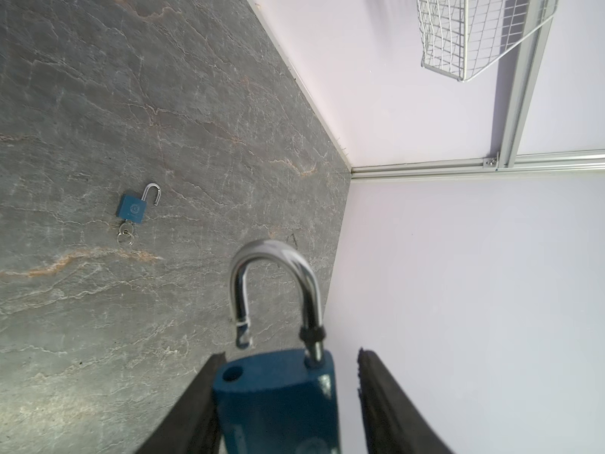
<question>Looking at this photo, is the surface at <504, 121> farther from the camera than the surface at <38, 128>?
A: No
B: Yes</question>
<answer>B</answer>
<question>Looking at this photo, is the surface at <38, 303> farther from the camera than the surface at <256, 14>?
A: No
B: Yes</question>
<answer>A</answer>
<question>Looking at this photo, is the surface at <541, 45> farther from the camera than the counter at <39, 117>?
A: No
B: Yes</question>
<answer>B</answer>
<question>Looking at this photo, is the surface at <70, 177> farther from the camera than the surface at <404, 343>?
A: No
B: Yes</question>
<answer>A</answer>
<question>how far away is the surface at <38, 303> from the counter at <39, 117>
A: 15.5 cm
B: 10.8 cm</question>
<answer>A</answer>
